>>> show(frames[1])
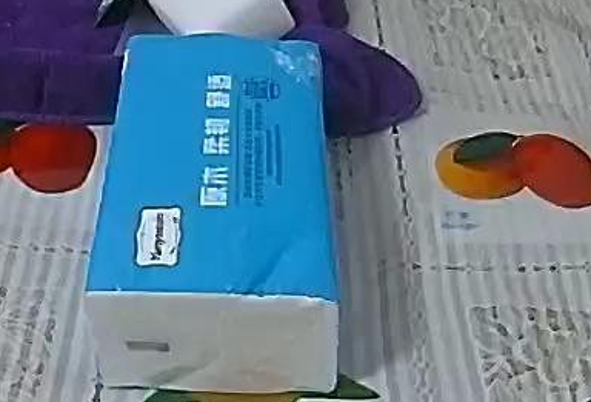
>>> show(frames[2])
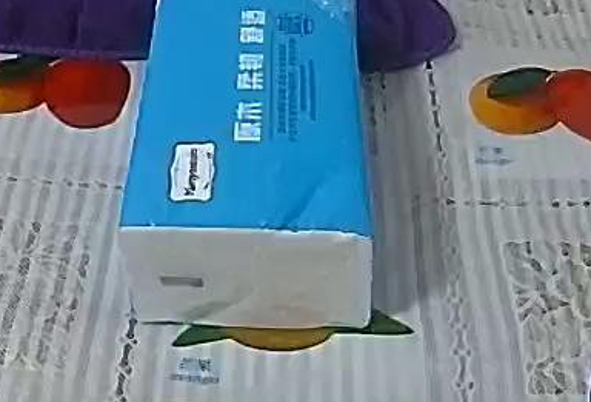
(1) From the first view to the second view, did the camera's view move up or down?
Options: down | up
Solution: down
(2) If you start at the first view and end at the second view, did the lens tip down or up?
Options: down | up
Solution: down
